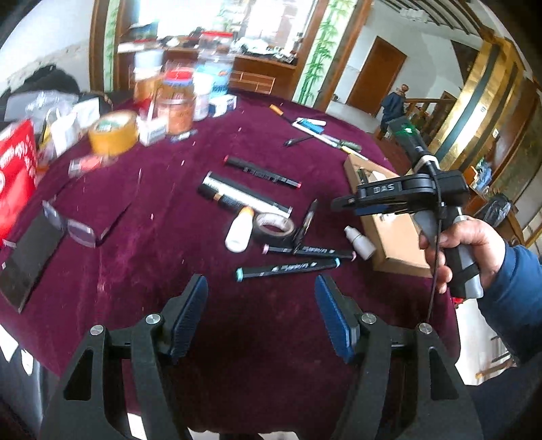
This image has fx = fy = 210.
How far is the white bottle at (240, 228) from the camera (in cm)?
25.8
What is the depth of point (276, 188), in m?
0.37
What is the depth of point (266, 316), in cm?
22.2
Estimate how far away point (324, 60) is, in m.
1.06
